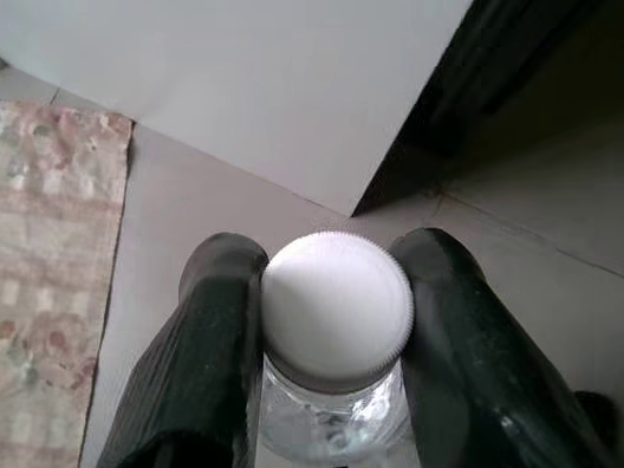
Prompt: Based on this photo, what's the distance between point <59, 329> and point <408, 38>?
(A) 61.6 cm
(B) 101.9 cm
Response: (A)

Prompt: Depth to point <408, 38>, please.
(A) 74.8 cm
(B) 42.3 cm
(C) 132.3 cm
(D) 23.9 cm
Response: (D)

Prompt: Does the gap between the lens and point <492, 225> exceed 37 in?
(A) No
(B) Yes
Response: (A)

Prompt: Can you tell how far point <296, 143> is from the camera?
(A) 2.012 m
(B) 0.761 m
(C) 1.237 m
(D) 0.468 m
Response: (D)

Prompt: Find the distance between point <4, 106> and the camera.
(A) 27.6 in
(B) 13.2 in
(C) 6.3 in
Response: (A)

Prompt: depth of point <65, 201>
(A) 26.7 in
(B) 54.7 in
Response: (A)

